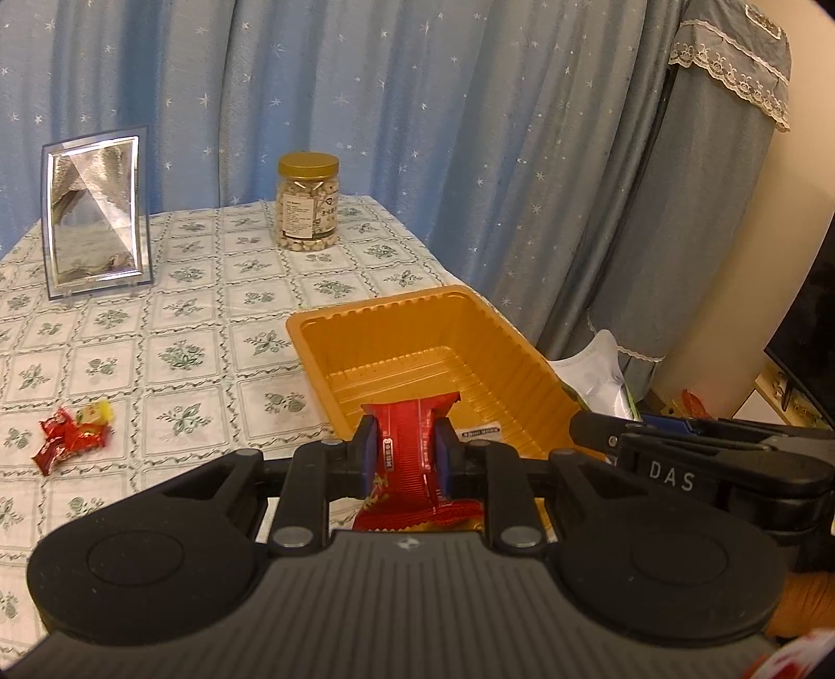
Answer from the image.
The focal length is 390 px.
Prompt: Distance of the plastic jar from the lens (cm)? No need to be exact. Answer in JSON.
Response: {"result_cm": 53}

